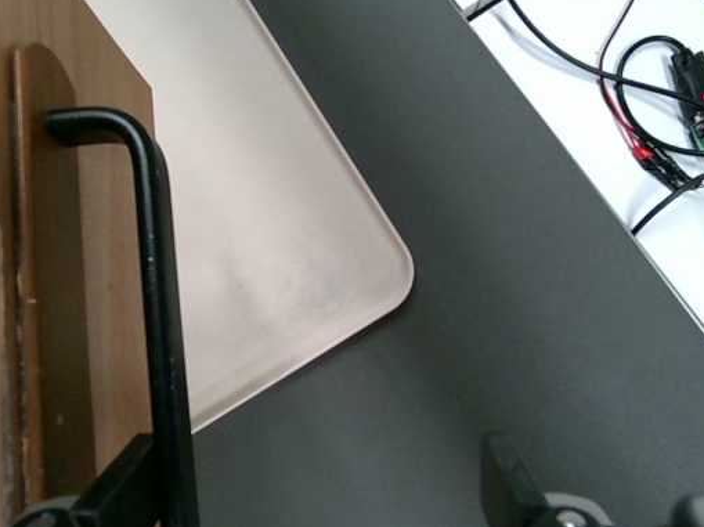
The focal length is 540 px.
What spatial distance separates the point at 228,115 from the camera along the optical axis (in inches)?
17.07

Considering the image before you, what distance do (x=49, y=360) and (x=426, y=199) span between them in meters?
0.328

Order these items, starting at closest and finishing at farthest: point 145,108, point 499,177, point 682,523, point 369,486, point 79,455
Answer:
point 682,523 < point 79,455 < point 145,108 < point 369,486 < point 499,177

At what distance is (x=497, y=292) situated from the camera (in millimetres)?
421

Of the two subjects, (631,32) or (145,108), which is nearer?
(145,108)

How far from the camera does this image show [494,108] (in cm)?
43.7

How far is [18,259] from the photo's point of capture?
13.9 cm

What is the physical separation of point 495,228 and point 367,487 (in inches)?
8.81

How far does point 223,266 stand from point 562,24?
0.351m

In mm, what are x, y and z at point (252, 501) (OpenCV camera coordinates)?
(-75, 178, 399)

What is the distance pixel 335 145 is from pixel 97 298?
288 millimetres

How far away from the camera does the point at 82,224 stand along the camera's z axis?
17.1 cm

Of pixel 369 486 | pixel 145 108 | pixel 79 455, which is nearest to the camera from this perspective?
pixel 79 455

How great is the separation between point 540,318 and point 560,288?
0.097 feet

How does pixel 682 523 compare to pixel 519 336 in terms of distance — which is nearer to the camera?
pixel 682 523

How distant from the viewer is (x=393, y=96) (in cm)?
43.8

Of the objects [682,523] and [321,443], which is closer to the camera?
[682,523]

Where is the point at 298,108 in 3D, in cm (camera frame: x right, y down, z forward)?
(-4.4, -12.7, 43.5)

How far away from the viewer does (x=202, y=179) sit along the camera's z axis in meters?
0.427

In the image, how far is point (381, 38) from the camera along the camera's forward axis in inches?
17.46

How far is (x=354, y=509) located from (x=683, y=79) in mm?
439

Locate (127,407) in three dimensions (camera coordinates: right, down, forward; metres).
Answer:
(-0.077, 0.049, 0.182)

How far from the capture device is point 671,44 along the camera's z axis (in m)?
0.450
